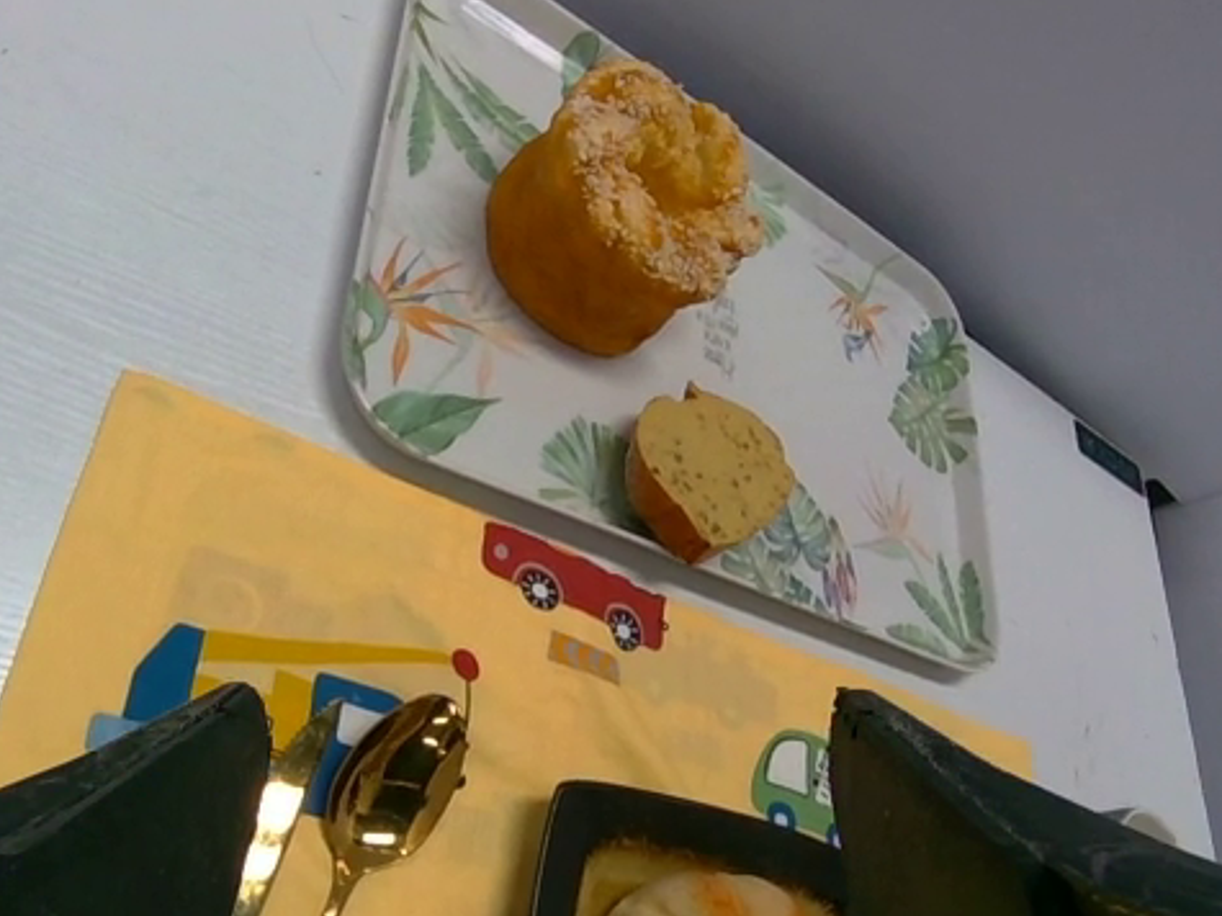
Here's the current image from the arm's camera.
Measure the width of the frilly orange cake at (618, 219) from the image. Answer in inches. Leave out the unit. 5
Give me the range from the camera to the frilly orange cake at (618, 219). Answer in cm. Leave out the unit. 42
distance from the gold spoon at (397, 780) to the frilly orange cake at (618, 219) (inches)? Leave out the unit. 10
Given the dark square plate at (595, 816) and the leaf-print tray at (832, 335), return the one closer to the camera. dark square plate
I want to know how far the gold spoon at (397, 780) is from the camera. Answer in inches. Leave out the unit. 14
